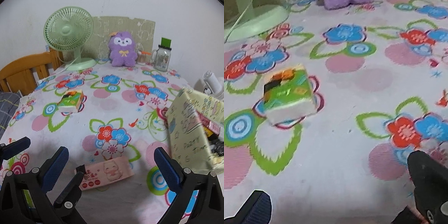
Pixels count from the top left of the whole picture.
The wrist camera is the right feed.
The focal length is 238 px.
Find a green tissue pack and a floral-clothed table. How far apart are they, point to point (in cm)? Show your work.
Green tissue pack: pixel (289, 94), depth: about 23.3 cm
Floral-clothed table: pixel (337, 128), depth: about 23.1 cm
Offset across the image: about 6.1 cm
Depth offset = 23.3 - 23.1 = 0.2 cm
Distance = sqrt(offset across the image^2 + depth offset^2) = sqrt(6.1^2 + 0.2^2) = 6.1 cm
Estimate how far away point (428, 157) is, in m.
0.09
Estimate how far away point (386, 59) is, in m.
0.31
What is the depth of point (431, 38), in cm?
35.5
